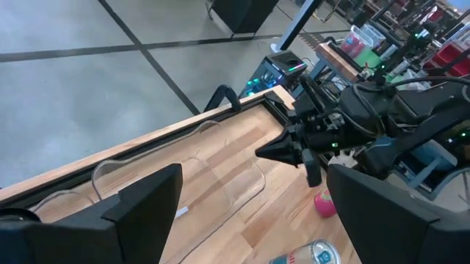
how do i move the hand so it points straight at the can at x=319, y=252, left/right and up/down Right 11.7 cm, then down 24.4 cm.
Give the depth of the can at x=319, y=252 relative to the camera. About 36.7 cm.
